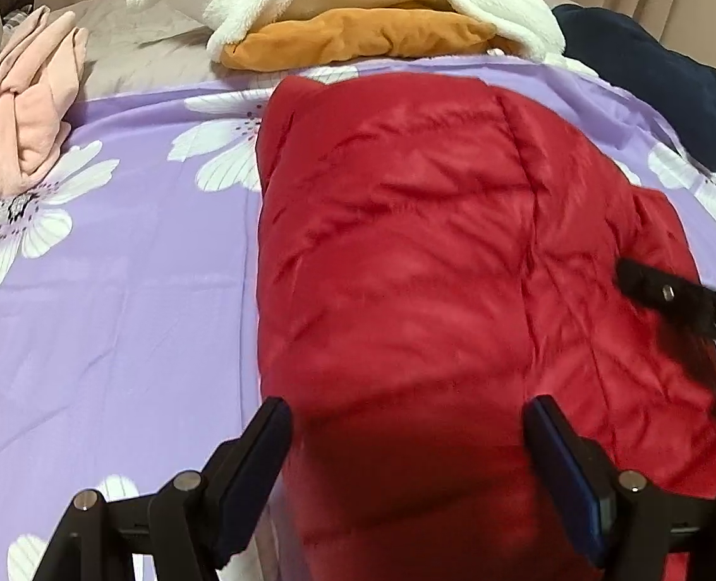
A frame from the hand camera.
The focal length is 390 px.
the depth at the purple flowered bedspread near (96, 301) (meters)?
Roughly 0.245 m
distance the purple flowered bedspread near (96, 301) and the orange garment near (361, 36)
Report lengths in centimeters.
Roughly 35.7 cm
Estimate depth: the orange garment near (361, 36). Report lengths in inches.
Roughly 13.9 in
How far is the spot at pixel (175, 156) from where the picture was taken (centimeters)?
Roughly 35.9 cm
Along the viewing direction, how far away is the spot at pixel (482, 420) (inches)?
Roughly 3.7 in
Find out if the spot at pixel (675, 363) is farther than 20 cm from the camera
No
